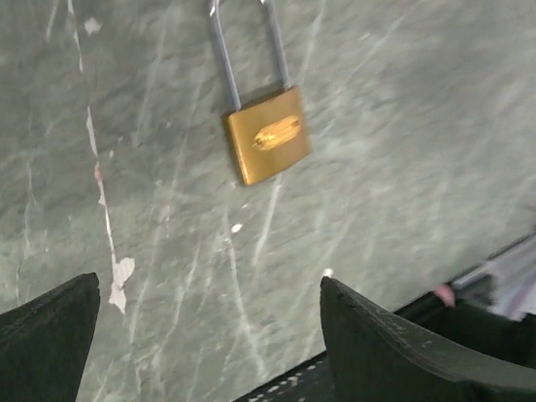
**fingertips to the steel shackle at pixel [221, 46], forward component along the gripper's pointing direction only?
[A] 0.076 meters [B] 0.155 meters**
B

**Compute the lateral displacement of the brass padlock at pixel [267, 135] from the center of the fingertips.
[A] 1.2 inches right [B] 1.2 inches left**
A

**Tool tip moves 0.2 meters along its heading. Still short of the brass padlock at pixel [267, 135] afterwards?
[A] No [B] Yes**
A

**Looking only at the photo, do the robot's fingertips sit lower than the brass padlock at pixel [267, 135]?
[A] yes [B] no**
A

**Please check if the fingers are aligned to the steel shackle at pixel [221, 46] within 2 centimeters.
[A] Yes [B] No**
A

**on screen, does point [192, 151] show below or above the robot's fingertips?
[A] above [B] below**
A

